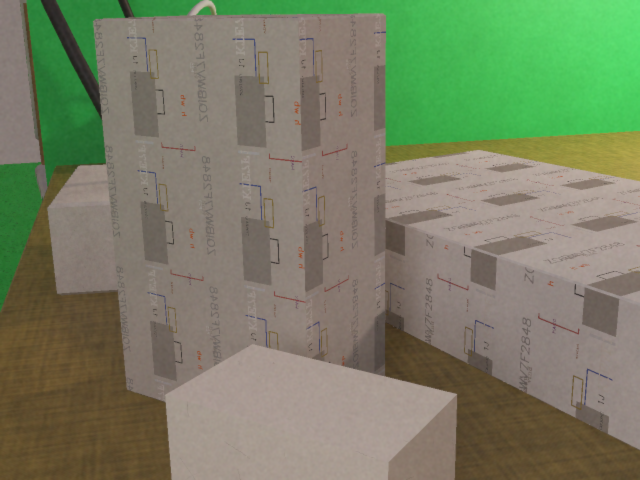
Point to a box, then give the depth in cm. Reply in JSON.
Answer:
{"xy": [245, 188], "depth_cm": 30.4}

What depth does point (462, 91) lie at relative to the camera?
3.192ft

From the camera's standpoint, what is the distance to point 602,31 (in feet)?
3.258

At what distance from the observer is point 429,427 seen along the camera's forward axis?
221 millimetres

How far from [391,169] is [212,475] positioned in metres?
0.338

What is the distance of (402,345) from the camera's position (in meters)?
0.412

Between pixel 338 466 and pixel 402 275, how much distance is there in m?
0.217

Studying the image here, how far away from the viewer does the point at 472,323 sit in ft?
1.251

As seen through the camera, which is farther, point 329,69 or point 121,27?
point 121,27

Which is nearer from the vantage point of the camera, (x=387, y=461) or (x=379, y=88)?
(x=387, y=461)

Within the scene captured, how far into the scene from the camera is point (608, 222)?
0.409m

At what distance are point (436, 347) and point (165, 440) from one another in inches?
5.69

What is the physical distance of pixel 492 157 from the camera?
0.580 metres

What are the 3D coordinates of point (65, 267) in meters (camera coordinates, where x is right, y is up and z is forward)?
(-0.149, -0.016, 0.487)

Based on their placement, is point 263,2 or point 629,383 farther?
point 263,2

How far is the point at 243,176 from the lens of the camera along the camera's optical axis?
0.303 metres

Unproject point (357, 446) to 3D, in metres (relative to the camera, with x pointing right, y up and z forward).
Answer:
(0.009, -0.052, 0.209)

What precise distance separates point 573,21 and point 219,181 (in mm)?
787
